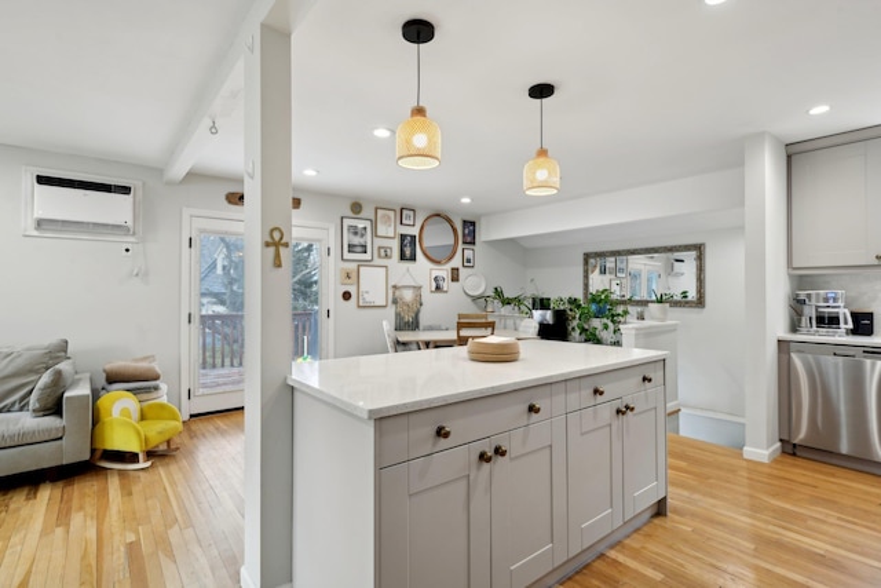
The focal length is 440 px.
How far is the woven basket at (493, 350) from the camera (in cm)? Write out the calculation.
Endpoints: (466, 348), (519, 348)
True size ≈ 25.4 cm
Apparent size = 519 - 466 = 53 px
Depth = focal length * true size / apparent size = 440 * 25.4 / 53 = 210.9 cm
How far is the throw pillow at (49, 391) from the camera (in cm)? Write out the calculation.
Endpoints: (66, 358), (38, 416)
True size ≈ 41.8 cm
Apparent size = sqrt((66 - 38)^2 + (416 - 358)^2) = 64 px
Depth = focal length * true size / apparent size = 440 * 41.8 / 64 = 287.4 cm
